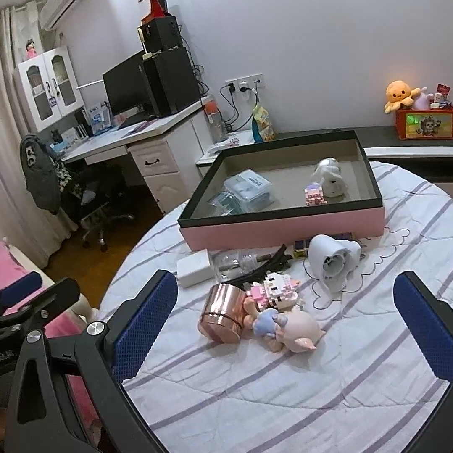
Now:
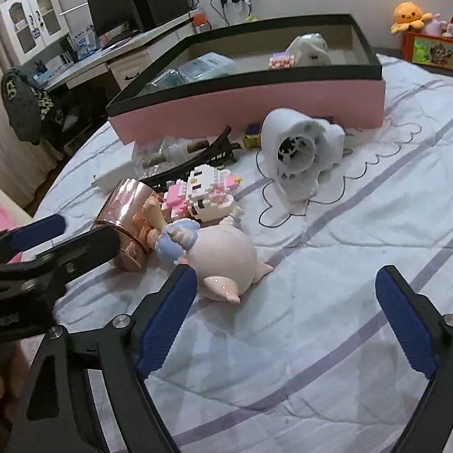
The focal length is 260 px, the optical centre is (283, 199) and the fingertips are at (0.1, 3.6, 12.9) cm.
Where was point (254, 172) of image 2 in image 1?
[304, 275]
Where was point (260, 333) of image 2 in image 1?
[324, 366]
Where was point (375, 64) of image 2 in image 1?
[378, 196]
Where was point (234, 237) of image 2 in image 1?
[307, 317]
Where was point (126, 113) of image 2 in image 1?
[195, 227]
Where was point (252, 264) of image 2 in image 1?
[317, 331]
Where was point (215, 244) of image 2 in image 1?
[300, 322]
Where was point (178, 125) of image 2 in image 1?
[241, 239]
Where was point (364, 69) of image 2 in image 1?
[370, 202]
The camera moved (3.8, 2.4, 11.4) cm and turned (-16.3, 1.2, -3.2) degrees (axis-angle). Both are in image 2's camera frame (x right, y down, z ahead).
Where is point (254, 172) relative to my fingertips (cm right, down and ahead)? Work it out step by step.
Match in image 1: (304, 275)
Lens distortion: small
Without the rotation = (304, 275) rotated by (16.3, -1.2, 3.2) degrees = (296, 200)
Shift in x = 296 - 254 = 42 px
Pixels from centre = 296 - 283 = 13 px
Depth = (focal length * move right - pixels from centre * move ahead) / shift = (260 * 3.8 - 13 * 11.4) / 42 = (988 - 148.2) / 42 = 839.8 / 42 = 20.0 cm
Right of the camera = (x - centre x) * depth / focal length = (254 - 283) * 20.0 / 260 = -2.2 cm
Down from the camera = (y - centre y) * depth / focal length = (172 - 199) * 20.0 / 260 = -2.1 cm
Offset = (right, down, depth) - fingertips = (-2.2, -2.1, 20.0) - (0.1, 3.6, 12.9) = (-2.3, -5.7, 7.1) cm
If I closed now, would that point be between the fingertips? no
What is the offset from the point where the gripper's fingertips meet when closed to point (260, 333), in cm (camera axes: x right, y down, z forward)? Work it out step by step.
Match in image 1: (324, 366)
Lens distortion: too large to triangulate
Depth ≈ 12.0 cm
Right of the camera ≈ -1.2 cm
Down from the camera ≈ 6.8 cm
Offset = (right, down, depth) - fingertips = (-1.2, 6.8, 12.0) - (0.1, 3.6, 12.9) = (-1.3, 3.2, -0.9) cm
If I closed now, would that point be between the fingertips? no
